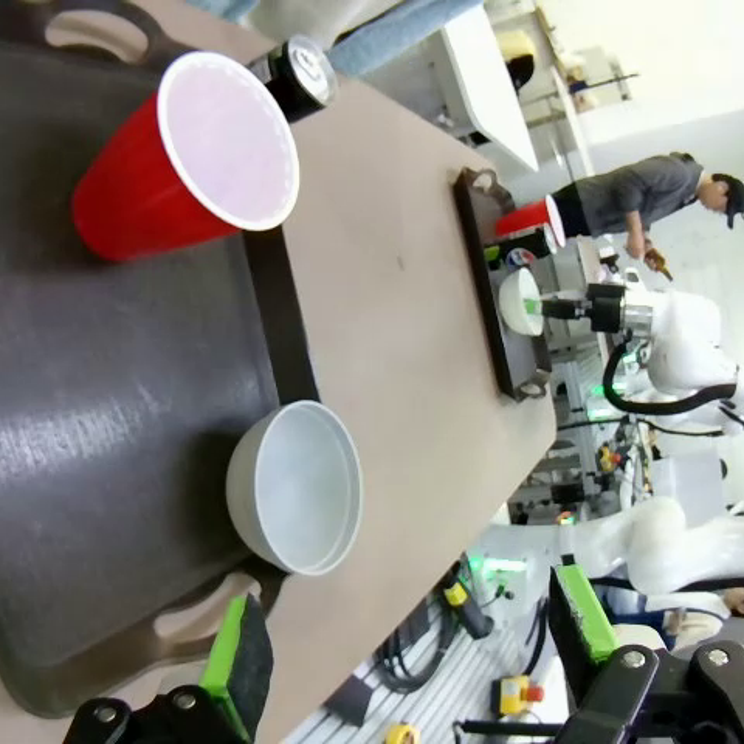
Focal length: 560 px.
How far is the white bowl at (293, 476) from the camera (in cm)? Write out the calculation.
Actual size ≈ 11.4 cm
Edges: (294, 403), (294, 572)
Apparent size = 572 - 403 = 169 px
Distance = focal length * actual size / apparent size = 560 * 11.4 / 169 = 37.8 cm
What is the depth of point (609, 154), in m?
3.598
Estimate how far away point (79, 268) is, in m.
0.291
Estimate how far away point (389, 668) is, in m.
0.751
